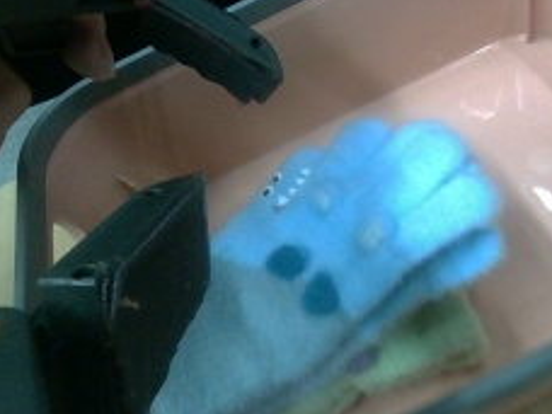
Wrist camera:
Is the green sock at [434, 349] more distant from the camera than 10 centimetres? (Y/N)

Y

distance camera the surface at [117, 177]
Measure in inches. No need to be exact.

11 inches.

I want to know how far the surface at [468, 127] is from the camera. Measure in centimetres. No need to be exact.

Looks like 26 centimetres.

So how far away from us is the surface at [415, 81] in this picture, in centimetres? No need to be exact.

It's about 29 centimetres away.

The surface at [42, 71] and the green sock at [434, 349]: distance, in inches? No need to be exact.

My estimate is 6 inches.

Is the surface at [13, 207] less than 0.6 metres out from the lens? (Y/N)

Y

